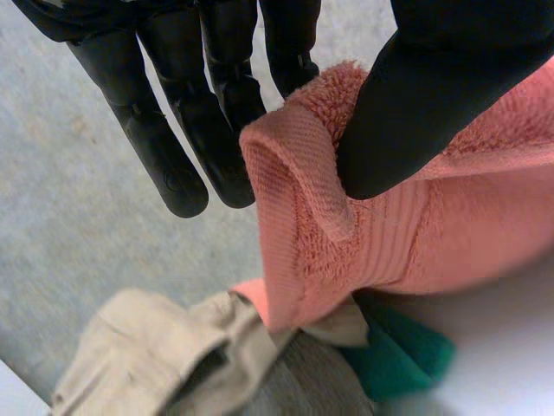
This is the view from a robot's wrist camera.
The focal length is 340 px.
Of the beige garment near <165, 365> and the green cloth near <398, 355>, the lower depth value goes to the beige garment.
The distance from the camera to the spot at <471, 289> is 278 millimetres.
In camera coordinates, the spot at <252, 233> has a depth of 633 millimetres.
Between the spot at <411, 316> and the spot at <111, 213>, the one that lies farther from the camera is the spot at <111, 213>.
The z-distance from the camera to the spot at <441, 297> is 284 millimetres.
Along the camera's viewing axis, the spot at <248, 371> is 204 millimetres out.
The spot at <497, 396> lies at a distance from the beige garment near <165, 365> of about 193 millimetres.
